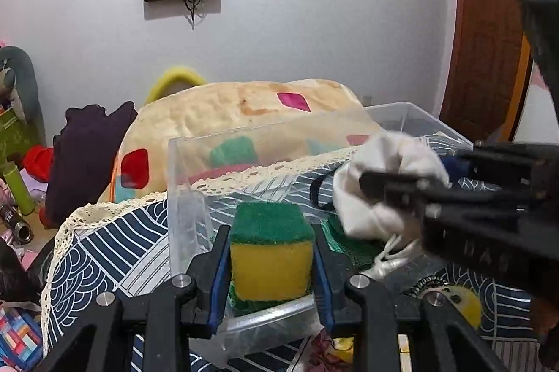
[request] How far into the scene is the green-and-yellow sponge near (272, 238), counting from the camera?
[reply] The estimated depth of the green-and-yellow sponge near (272, 238) from the camera is 9.5 centimetres.
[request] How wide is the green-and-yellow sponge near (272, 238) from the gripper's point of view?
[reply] The width of the green-and-yellow sponge near (272, 238) is 3.1 centimetres.
